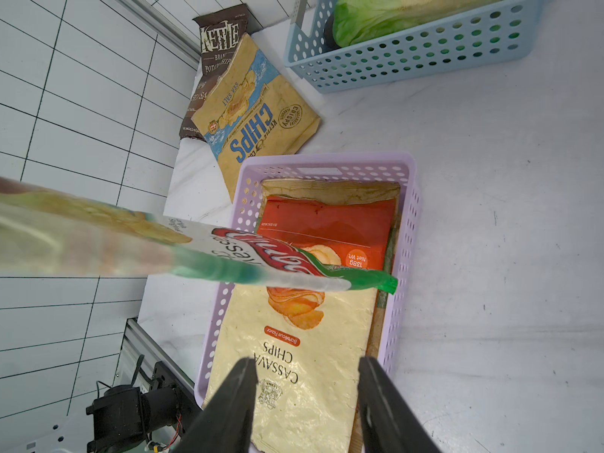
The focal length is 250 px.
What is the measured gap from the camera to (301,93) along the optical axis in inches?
18.25

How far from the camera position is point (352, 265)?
294 millimetres

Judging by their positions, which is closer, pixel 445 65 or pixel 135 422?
pixel 445 65

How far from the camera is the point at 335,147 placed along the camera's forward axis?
397 millimetres

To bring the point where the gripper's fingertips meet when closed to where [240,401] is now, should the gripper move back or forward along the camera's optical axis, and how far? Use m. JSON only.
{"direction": "back", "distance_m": 0.020}

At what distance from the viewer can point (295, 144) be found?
43.0 centimetres

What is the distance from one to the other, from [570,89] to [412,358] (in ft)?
0.99

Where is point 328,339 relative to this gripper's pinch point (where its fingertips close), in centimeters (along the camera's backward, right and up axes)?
(-18.4, 2.8, -6.6)

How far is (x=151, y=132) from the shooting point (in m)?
0.70

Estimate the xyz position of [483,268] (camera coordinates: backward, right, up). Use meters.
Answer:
(-0.260, 0.189, -0.040)

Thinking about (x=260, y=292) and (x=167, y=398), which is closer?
(x=260, y=292)

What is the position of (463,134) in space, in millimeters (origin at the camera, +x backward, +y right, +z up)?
(-292, 189, 100)

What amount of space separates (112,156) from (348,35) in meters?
0.62

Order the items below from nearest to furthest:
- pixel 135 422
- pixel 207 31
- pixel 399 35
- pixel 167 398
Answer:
pixel 399 35 < pixel 135 422 < pixel 167 398 < pixel 207 31

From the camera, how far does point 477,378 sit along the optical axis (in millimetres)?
248

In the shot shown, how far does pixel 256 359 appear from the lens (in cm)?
30.9

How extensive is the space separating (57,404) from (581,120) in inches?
41.76

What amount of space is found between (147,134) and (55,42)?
22.3 centimetres

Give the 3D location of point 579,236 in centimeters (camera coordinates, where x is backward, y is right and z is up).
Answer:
(-22.3, 24.9, -0.9)

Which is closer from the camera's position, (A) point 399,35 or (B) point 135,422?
(A) point 399,35

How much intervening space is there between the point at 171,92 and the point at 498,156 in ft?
2.59

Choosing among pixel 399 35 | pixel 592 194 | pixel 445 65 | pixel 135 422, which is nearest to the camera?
pixel 592 194

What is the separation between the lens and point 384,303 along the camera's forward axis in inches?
10.97

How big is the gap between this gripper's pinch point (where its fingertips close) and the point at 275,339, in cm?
22.3

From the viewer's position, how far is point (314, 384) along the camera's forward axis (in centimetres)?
27.2

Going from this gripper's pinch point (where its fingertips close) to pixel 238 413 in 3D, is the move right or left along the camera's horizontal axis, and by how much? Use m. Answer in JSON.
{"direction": "left", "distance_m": 0.020}

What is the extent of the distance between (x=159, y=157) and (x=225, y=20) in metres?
0.37
